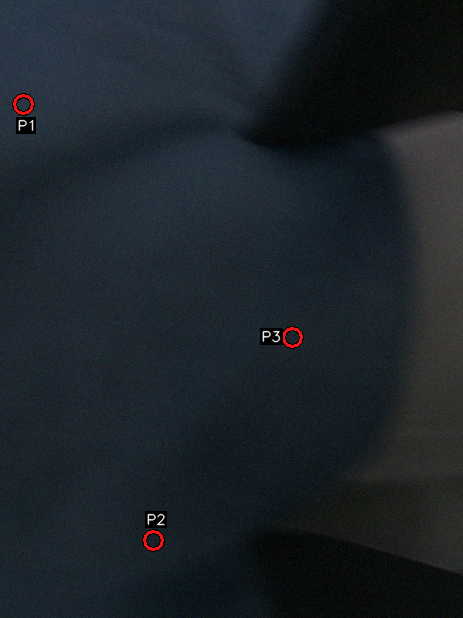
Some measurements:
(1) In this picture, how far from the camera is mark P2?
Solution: roughly 14.8 centimetres
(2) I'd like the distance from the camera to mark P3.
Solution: roughly 15.6 centimetres
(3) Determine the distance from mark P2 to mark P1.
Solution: roughly 10.4 centimetres
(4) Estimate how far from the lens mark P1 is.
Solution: roughly 15.3 centimetres
